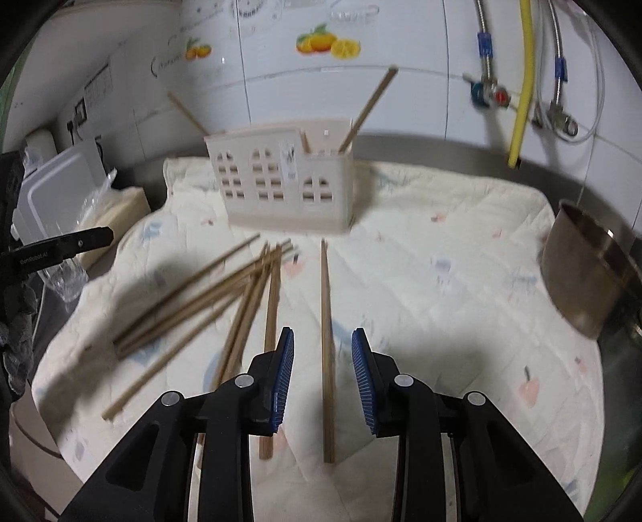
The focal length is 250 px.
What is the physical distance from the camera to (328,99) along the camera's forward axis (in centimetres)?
32.0

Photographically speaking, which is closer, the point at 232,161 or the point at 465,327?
the point at 465,327

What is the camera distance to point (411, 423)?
58mm

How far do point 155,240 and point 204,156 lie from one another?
18.4 cm

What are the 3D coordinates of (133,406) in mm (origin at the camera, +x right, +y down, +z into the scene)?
(-171, 121, 152)

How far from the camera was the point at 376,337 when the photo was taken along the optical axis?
20.1 centimetres

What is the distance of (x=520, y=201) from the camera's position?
293 millimetres

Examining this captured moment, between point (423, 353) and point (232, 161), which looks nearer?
point (423, 353)

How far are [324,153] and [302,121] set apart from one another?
0.08 meters

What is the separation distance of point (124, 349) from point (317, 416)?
0.22 metres

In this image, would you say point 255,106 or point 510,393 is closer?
point 510,393

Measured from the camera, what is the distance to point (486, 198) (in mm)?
313

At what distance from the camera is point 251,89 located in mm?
325

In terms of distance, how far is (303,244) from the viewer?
0.31m

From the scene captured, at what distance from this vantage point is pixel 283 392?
0.09 meters

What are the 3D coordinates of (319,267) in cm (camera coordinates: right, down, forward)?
(0.0, -0.7, 27.3)

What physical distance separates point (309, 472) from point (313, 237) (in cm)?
26.2

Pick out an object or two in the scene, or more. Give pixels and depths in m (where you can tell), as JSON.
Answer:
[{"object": "steel bowl", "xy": [590, 273]}, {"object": "holder", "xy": [281, 189], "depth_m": 0.291}]
